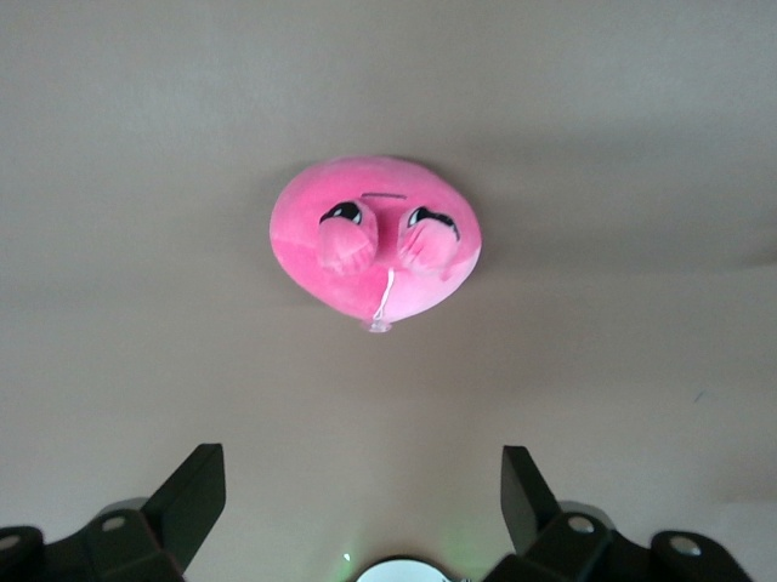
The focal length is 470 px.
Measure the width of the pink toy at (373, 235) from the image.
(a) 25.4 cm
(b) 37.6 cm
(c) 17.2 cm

(c)

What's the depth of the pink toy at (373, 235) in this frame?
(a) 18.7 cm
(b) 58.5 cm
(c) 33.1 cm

(c)

